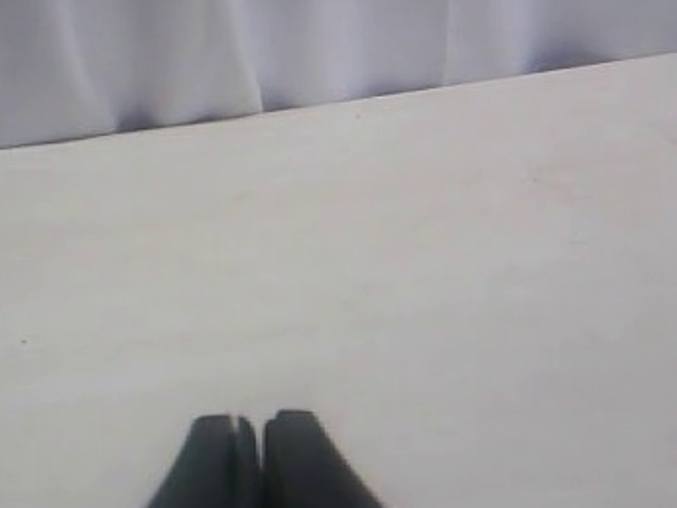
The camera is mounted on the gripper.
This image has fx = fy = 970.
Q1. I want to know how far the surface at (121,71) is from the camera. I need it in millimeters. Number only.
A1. 648

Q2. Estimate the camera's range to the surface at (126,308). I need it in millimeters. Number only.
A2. 488

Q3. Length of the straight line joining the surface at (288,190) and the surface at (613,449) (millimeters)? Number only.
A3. 268

